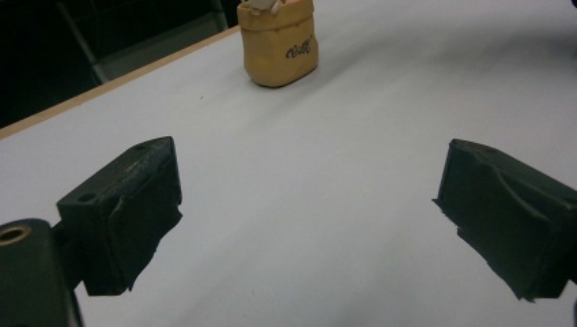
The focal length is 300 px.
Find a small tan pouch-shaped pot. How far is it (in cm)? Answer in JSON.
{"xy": [279, 40], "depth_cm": 28.7}
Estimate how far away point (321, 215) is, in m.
0.183
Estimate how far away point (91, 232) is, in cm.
6.4
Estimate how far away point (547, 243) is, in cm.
6.1
